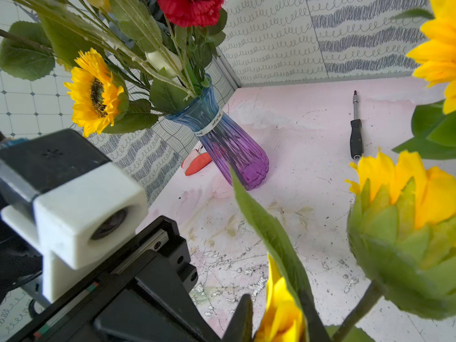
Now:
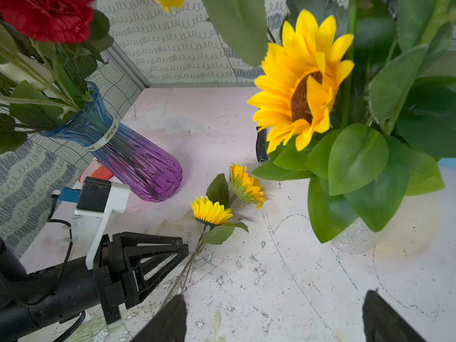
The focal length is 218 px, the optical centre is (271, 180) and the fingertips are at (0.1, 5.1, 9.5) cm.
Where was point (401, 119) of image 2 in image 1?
out of view
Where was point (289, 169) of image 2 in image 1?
[455, 146]
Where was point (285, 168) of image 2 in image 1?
[447, 145]
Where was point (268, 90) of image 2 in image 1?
[438, 38]
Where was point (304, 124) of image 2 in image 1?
out of view
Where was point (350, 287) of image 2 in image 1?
out of view
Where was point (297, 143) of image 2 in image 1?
out of view
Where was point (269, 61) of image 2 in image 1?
out of view
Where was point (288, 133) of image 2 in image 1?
out of view
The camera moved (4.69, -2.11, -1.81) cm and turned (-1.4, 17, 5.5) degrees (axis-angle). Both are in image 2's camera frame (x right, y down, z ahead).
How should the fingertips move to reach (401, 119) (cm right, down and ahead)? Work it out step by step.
Match in image 1: out of view, so can't triangulate
Depth ~ 13.2 cm
Right of the camera ~ 7.9 cm
Down from the camera ~ -3.5 cm
Offset = (right, down, depth) - fingertips = (7.9, -3.5, 13.2) - (0.1, 5.1, 9.5) = (7.8, -8.6, 3.7) cm
Between the fingers? no
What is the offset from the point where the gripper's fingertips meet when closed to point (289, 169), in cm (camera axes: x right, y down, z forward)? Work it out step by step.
Match in image 1: (455, 146)
Lens distortion: small
With the camera's turn undone = (455, 146) rotated by (1.4, -17, -5.5) degrees = (361, 135)
Disparity in x = 361 - 289 = 72 px
Pixels from centre = 361 - 271 = 90 px
Depth = (focal length * move right - pixels from centre * move ahead) / disparity = (218 * 4.69 - 90 * (-1.81)) / 72 = (1022.42 - (-162.9)) / 72 = 1185.32 / 72 = 16.5 cm
Right of the camera = (x - centre x) * depth / focal length = (289 - 271) * 16.5 / 218 = 1.4 cm
Down from the camera = (y - centre y) * depth / focal length = (169 - 180) * 16.5 / 218 = -0.8 cm
Offset = (right, down, depth) - fingertips = (1.4, -0.8, 16.5) - (0.1, 5.1, 9.5) = (1.3, -5.9, 7.0) cm
Between the fingers? no
